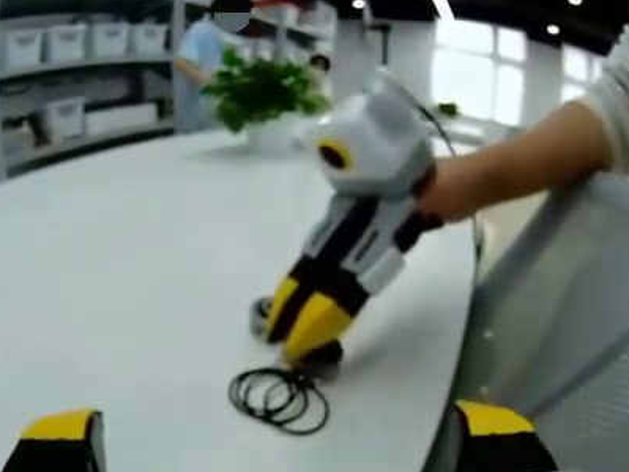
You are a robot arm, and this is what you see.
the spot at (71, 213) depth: 47.7 cm
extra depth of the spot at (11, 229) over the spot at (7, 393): 25.0 cm
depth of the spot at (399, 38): 417.3 cm
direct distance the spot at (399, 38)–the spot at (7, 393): 523.7 cm
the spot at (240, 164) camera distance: 80.8 cm
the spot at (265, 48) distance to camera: 331.9 cm
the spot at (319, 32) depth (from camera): 369.5 cm
